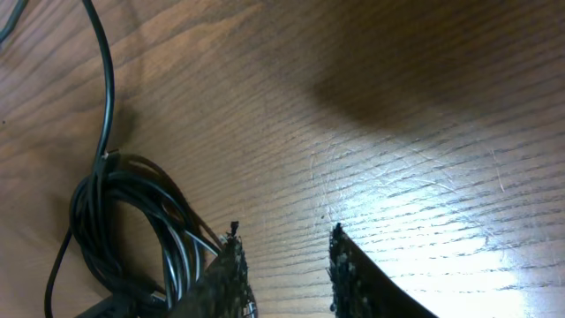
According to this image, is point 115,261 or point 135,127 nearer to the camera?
point 135,127

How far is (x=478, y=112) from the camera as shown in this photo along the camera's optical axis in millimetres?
115

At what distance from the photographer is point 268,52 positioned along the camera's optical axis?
142 millimetres

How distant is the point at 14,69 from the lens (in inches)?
8.97

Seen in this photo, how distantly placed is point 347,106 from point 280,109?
34 millimetres

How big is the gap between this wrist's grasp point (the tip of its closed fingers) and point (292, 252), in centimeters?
7.8

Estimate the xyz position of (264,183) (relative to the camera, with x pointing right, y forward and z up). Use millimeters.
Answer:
(-9, 164, -15)

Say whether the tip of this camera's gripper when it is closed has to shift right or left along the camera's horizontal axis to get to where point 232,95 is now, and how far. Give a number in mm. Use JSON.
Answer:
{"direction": "left", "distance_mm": 26}

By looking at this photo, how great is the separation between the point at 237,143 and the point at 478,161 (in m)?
0.117

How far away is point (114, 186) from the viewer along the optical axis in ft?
0.677

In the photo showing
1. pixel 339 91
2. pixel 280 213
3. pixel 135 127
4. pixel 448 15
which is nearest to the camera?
pixel 448 15

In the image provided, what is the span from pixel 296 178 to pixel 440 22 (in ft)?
0.312

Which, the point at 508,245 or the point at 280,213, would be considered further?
the point at 280,213

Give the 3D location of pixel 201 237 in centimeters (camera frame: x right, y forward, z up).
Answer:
(-5.3, 19.4, -5.4)

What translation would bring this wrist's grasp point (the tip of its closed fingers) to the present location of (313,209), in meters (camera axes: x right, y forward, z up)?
(0.019, 0.061, 0.007)

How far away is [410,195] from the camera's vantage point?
0.134m

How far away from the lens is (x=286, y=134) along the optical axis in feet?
0.493

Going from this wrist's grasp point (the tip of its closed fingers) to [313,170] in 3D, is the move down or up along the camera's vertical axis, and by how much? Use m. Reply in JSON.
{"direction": "up", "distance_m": 0.028}

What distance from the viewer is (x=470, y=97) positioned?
0.374 feet

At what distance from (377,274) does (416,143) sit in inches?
3.12

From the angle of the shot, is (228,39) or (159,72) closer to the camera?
(228,39)

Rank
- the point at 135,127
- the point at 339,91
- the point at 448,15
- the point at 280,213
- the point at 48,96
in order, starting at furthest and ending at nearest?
the point at 48,96 > the point at 135,127 > the point at 280,213 > the point at 339,91 > the point at 448,15

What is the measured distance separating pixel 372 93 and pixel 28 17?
24.5 cm

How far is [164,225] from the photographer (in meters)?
0.196

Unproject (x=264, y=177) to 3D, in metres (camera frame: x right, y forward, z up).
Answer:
(-0.009, 0.163, -0.011)

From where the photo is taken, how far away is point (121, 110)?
193mm

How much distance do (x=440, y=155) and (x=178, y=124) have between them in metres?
0.144
